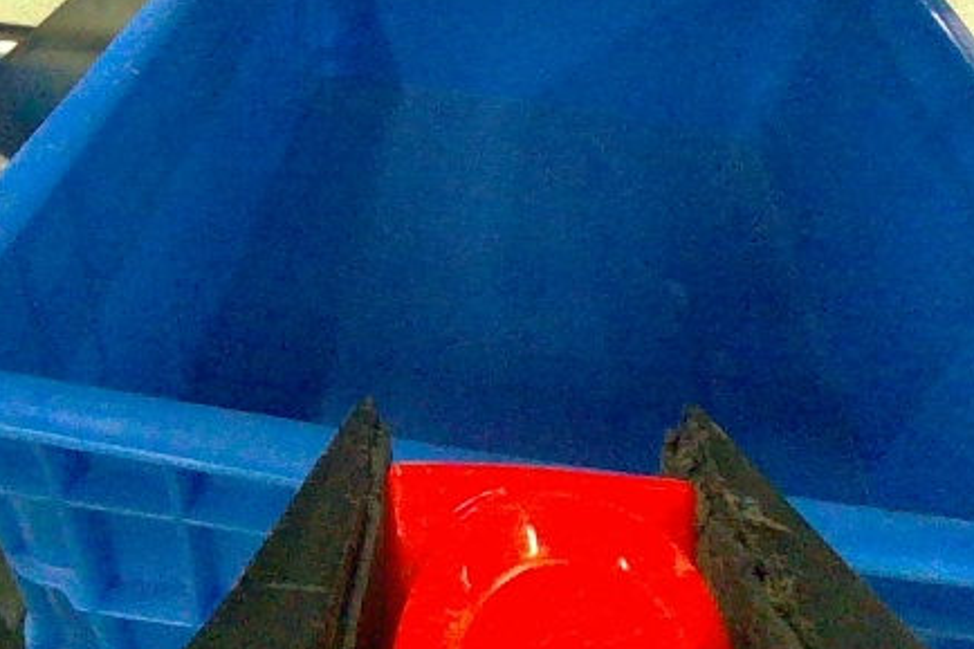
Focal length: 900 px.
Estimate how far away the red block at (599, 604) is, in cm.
7.7
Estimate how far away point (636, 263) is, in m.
0.503
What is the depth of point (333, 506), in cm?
7.7
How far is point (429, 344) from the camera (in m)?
0.441
